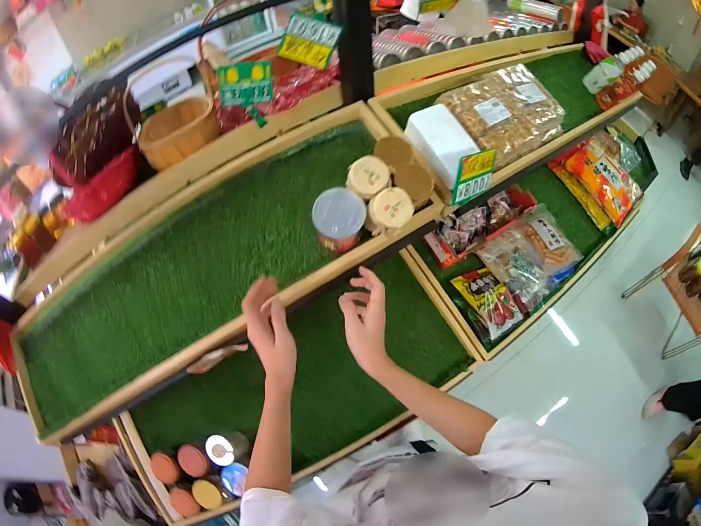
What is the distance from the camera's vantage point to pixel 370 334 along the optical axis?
0.496 m

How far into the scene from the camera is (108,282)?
2.029 feet

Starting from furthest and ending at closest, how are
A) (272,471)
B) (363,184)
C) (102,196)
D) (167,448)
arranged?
(167,448)
(102,196)
(363,184)
(272,471)

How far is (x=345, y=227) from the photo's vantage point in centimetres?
54.8

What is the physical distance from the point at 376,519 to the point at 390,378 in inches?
9.79

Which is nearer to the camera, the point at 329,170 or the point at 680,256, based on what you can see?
the point at 329,170

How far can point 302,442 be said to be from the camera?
856mm

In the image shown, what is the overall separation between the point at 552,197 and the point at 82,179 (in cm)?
152.3

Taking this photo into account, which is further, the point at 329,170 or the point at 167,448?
the point at 167,448

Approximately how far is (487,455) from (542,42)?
1281mm

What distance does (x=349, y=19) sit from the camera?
540 millimetres

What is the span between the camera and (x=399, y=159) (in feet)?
1.847

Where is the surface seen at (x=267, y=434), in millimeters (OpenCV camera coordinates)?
(-130, 259, 444)

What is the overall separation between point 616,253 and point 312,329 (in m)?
1.970

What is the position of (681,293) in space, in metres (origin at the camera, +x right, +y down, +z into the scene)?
(1.845, 0.181, 1.138)

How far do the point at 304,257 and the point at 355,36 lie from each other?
483mm

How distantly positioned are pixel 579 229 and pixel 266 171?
1.153 m

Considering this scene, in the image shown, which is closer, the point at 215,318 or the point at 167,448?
the point at 215,318

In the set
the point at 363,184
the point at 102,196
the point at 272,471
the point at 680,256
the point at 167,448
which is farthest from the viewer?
the point at 680,256

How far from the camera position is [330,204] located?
54.5 centimetres

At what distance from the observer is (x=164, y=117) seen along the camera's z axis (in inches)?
32.81

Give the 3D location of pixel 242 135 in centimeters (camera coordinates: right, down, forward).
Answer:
(-26.4, -30.5, 72.8)

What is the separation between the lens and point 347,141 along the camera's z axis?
0.725 meters
